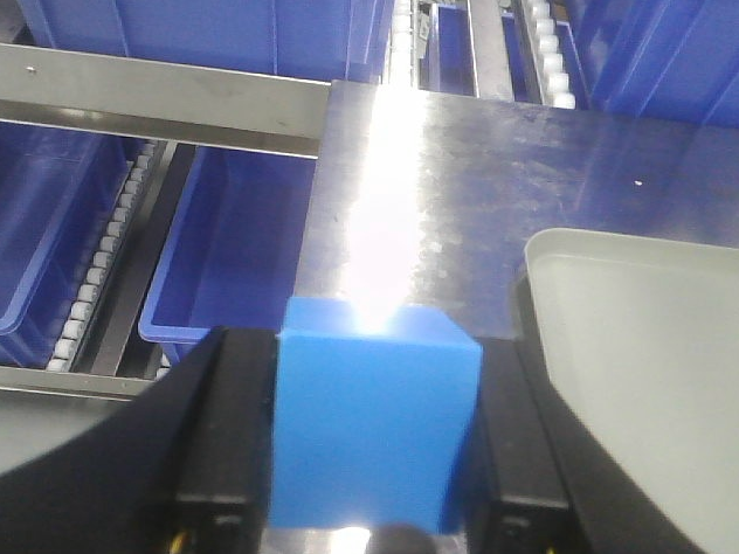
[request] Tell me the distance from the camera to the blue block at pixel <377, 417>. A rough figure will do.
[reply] In this image, the depth of the blue block at pixel <377, 417> is roughly 97 mm.
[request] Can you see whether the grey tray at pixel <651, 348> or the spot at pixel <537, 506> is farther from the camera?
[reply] For the grey tray at pixel <651, 348> versus the spot at pixel <537, 506>, the deeper object is the grey tray at pixel <651, 348>.
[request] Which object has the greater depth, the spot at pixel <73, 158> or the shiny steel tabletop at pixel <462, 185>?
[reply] Out of the spot at pixel <73, 158> and the shiny steel tabletop at pixel <462, 185>, the one further from the camera is the spot at pixel <73, 158>.
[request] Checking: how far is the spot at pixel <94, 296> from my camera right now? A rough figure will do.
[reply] The camera sees the spot at pixel <94, 296> at a depth of 979 mm.
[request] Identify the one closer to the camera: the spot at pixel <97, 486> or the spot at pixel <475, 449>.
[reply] When the spot at pixel <97, 486> and the spot at pixel <475, 449> are compared by distance to the camera, the closer is the spot at pixel <97, 486>.
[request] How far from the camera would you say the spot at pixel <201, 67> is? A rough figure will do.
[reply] The camera sees the spot at pixel <201, 67> at a depth of 518 mm.
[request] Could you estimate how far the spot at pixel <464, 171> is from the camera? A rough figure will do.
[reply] From the viewpoint of this photo, the spot at pixel <464, 171> is 442 mm away.
